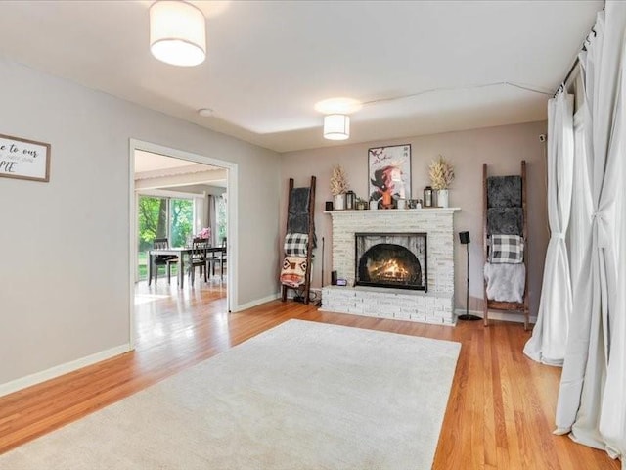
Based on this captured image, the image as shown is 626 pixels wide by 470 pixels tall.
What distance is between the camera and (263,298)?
222 inches

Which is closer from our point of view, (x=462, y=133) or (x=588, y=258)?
(x=588, y=258)

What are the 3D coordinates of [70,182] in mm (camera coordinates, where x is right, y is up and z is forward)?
(-2121, 458, 3023)

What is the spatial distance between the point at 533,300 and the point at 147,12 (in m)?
4.89

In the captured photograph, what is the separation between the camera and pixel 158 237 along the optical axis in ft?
29.4

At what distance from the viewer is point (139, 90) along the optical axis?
3.22 metres

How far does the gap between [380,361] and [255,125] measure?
123 inches

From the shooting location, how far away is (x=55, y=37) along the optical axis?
2324 millimetres

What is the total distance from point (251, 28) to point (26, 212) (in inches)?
88.9

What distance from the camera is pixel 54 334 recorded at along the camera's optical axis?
2.91 metres

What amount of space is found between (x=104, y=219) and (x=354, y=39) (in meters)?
2.73

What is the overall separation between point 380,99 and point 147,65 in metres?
2.14

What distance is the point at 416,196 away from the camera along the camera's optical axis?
502 cm

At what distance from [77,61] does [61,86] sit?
0.45 metres

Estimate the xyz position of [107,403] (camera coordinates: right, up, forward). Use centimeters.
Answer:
(-144, -118, 241)

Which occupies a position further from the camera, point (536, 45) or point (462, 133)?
point (462, 133)

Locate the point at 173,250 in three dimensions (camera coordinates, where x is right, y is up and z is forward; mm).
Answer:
(-2961, -322, 7332)

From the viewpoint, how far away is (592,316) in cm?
202

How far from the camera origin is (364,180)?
17.6 feet

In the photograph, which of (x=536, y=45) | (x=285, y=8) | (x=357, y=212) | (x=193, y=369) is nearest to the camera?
(x=285, y=8)

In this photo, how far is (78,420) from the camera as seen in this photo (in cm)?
220

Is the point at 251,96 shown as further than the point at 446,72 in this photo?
Yes

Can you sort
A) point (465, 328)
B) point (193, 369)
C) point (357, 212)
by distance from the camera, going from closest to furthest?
1. point (193, 369)
2. point (465, 328)
3. point (357, 212)
